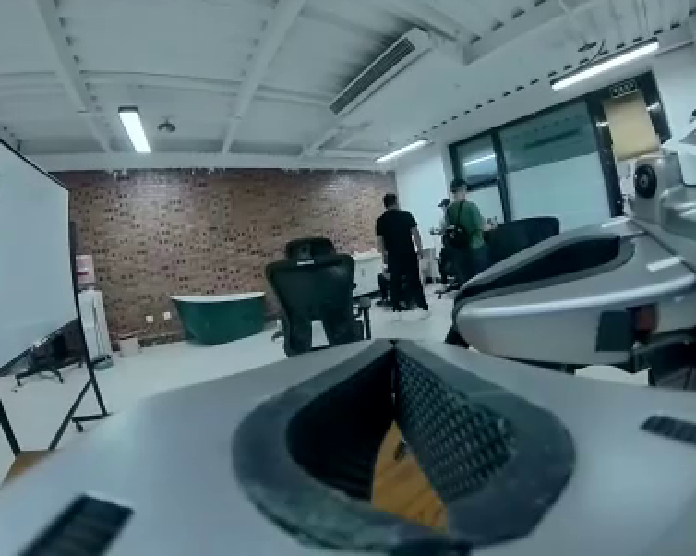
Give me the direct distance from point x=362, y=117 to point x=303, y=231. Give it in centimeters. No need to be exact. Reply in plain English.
roughly 236 cm

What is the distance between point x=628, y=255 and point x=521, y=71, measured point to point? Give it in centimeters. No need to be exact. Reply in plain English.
About 412 cm.

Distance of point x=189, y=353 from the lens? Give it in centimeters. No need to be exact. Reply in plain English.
Its depth is about 348 cm.

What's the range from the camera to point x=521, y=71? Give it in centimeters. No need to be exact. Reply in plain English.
Roughly 250 cm from the viewpoint.

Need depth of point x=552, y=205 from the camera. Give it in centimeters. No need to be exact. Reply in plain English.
353 cm.

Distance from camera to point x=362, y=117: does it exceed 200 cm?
Yes

